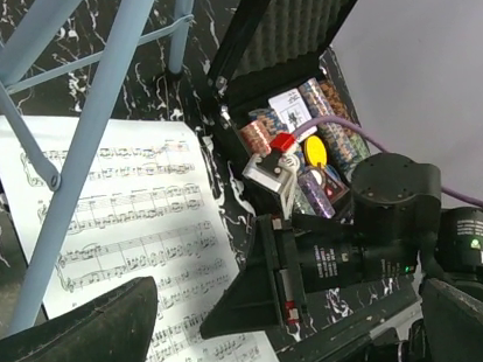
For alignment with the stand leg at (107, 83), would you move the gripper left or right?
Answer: left
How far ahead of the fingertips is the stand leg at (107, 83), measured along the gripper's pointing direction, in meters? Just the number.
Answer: 0.121
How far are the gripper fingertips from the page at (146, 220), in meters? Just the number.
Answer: 0.318
